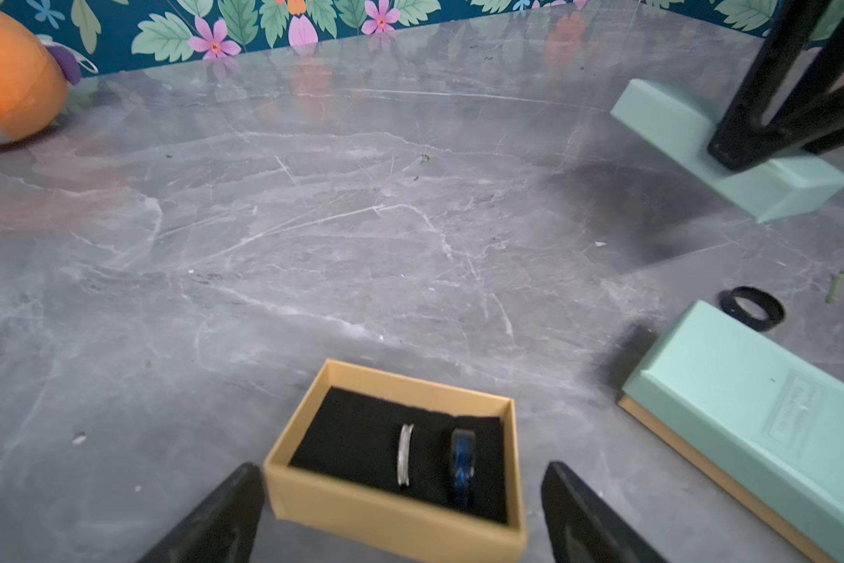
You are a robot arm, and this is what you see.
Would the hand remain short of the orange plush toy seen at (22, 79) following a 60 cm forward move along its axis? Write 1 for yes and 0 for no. 0
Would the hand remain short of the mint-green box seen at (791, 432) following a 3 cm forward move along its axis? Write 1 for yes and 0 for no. 0
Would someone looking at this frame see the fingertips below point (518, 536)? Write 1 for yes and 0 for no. 0
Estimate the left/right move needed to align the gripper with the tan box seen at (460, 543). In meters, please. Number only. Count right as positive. 0.016
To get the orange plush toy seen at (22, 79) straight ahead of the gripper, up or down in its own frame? up
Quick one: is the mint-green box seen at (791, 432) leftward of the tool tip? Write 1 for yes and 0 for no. 0
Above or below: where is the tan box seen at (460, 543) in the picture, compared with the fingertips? below
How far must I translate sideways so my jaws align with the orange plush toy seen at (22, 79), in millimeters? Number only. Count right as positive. -318
